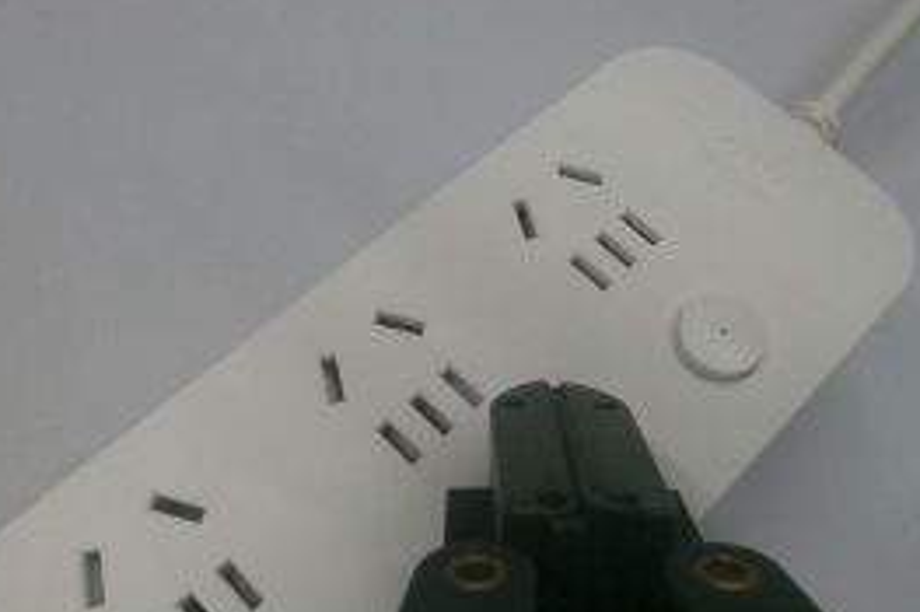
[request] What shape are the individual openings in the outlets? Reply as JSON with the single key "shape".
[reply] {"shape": "rectangular"}
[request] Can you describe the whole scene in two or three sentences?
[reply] A white power strip lies diagonally on a plain pale grey surface, with groups of outlet slots, a round button and a cord leaving its upper right end. A dark gripper reaches in from the bottom edge, in front of part of the strip.
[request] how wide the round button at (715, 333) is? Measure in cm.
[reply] 1.4 centimeters.
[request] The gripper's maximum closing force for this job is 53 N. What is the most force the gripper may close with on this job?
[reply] The gripper may close with at most 53 N.
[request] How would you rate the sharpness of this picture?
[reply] The picture is rather soft and slightly blurry, with little fine detail.
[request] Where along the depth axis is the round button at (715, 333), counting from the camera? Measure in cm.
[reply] 11.9 centimeters.
